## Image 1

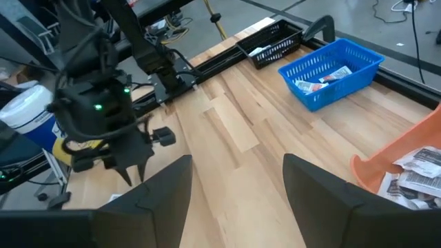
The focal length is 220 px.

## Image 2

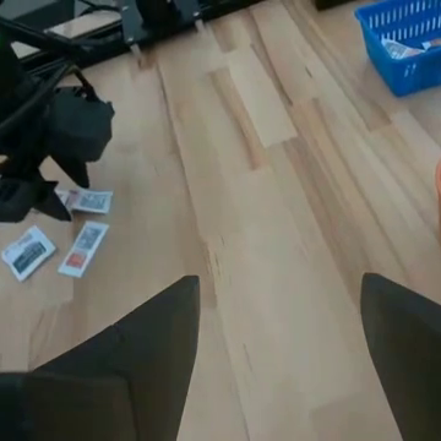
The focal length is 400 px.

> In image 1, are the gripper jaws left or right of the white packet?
Left
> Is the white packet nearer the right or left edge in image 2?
Left
